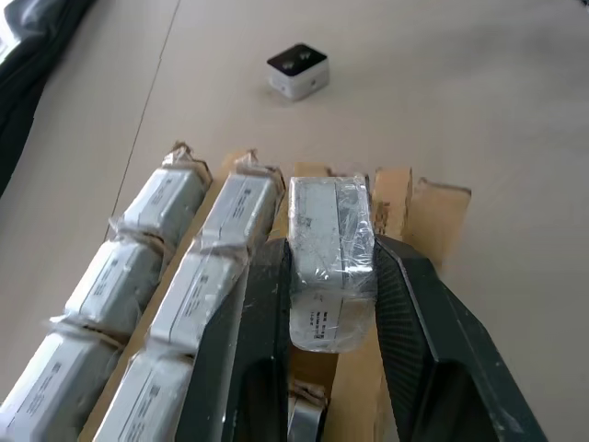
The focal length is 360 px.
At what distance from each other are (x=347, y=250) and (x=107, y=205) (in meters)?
0.199

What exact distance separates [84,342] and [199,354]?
0.103 metres

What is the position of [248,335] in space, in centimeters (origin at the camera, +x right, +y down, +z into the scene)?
(-0.8, 1.9, 6.2)

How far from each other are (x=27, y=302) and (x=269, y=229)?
5.63 inches

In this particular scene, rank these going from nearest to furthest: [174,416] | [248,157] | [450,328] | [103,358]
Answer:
[450,328] < [174,416] < [103,358] < [248,157]

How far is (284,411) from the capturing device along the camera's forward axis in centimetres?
6.5

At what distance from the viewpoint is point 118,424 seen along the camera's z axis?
0.118 metres

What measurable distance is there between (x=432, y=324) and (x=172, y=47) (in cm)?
36.8

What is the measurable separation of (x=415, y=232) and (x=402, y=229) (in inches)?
0.82

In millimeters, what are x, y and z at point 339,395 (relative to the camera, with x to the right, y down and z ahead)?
(15, 57, 122)

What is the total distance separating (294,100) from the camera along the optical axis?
0.899 feet

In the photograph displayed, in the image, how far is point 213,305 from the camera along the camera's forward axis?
138mm

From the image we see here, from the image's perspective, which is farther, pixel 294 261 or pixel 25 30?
pixel 25 30

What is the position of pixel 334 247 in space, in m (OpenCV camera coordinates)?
(0.010, 0.006, 0.092)

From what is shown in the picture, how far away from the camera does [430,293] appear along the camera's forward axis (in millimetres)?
69

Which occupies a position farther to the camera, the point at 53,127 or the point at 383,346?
the point at 53,127

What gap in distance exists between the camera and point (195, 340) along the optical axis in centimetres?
13.1

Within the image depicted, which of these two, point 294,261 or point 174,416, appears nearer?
point 294,261

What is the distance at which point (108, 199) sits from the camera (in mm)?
240

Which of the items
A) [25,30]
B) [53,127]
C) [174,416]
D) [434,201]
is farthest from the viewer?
[25,30]

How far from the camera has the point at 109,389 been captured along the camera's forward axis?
137 millimetres

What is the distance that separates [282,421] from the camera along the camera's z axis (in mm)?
65

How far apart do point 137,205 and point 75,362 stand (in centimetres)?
7.6
